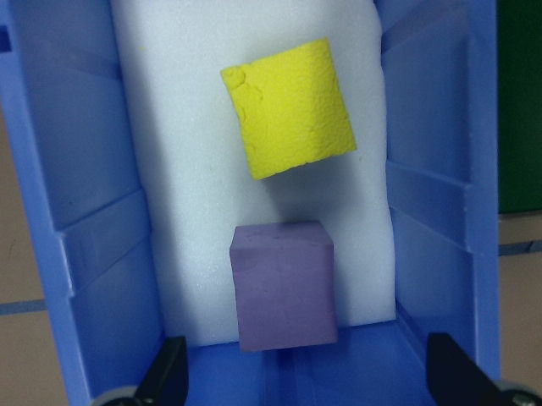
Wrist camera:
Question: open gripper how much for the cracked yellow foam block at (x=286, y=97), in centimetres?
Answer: I'd estimate 5.3 cm.

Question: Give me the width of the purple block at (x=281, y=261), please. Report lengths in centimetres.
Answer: It's about 5.4 cm across.

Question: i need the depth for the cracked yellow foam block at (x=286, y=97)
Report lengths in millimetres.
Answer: Somewhere near 196 mm.

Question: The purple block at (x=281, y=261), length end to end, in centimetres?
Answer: I'd put the purple block at (x=281, y=261) at 7.6 cm.

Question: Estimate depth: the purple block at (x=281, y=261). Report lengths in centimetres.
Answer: Close to 21.7 cm.

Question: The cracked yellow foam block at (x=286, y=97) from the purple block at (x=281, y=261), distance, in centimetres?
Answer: About 8.8 cm apart.

